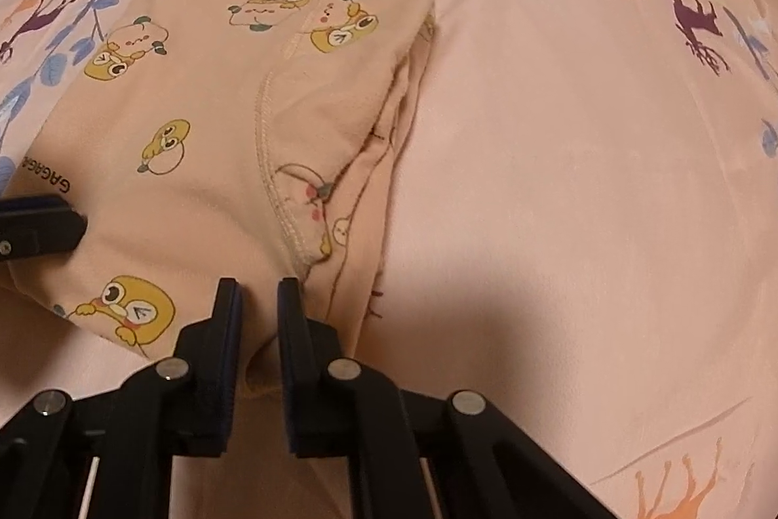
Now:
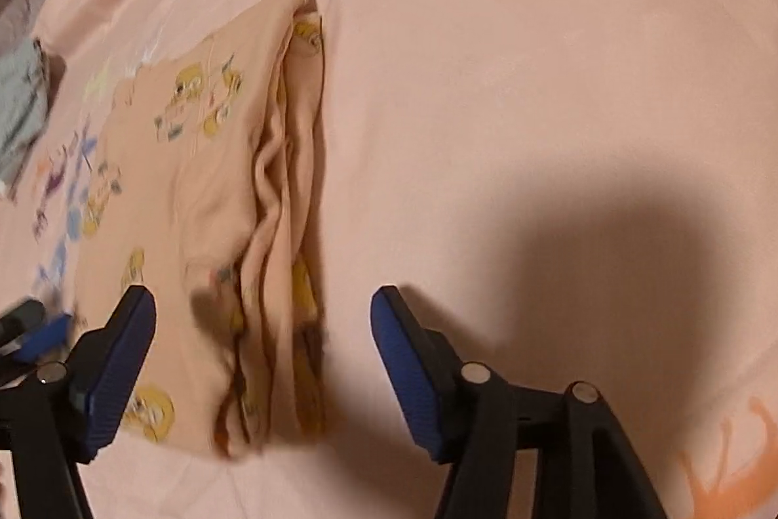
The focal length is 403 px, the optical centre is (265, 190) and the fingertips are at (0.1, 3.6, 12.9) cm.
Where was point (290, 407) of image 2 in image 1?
[350, 350]
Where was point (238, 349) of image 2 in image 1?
[308, 275]
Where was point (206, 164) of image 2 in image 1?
[315, 71]
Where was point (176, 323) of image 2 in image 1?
[224, 219]
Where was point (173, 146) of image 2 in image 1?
[257, 38]
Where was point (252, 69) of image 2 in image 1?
[399, 15]
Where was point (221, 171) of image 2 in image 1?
[345, 87]
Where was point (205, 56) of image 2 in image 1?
out of view
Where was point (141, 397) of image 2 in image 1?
[120, 286]
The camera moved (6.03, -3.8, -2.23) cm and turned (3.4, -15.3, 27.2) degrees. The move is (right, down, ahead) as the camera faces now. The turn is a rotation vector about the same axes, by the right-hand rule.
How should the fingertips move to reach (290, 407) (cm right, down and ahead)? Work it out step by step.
In image 1: (350, 350)
Lens distortion: noticeable, but triangulation still works here
With the camera's turn undone = (350, 350) rotated by (-3.4, 15.3, -27.2) degrees = (555, 307)
Disparity in x = 555 - 290 = 265 px
Pixels from centre = 555 - 265 = 290 px
Depth = (focal length * move right - pixels from centre * move ahead) / disparity = (403 * 6.03 - 290 * (-2.23)) / 265 = (2430.09 - (-646.7)) / 265 = 3076.79 / 265 = 11.6 cm
Right of the camera ≈ 0.8 cm
Down from the camera ≈ 7.0 cm
Offset = (right, down, depth) - fingertips = (0.8, 7.0, 11.6) - (0.1, 3.6, 12.9) = (0.7, 3.4, -1.3) cm
Is that point where the fingertips would close? no
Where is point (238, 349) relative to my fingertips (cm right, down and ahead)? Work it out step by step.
In image 1: (308, 275)
Lens distortion: small
With the camera's turn undone = (308, 275) rotated by (-3.4, 15.3, -27.2) degrees = (465, 249)
Disparity in x = 465 - 238 = 227 px
Pixels from centre = 465 - 265 = 200 px
Depth = (focal length * move right - pixels from centre * move ahead) / disparity = (403 * 6.03 - 200 * (-2.23)) / 227 = (2430.09 - (-446)) / 227 = 2876.09 / 227 = 12.7 cm
Right of the camera ≈ -0.9 cm
Down from the camera ≈ 5.3 cm
Offset = (right, down, depth) - fingertips = (-0.9, 5.3, 12.7) - (0.1, 3.6, 12.9) = (-1.0, 1.7, -0.2) cm
Is that point where the fingertips would close? maybe
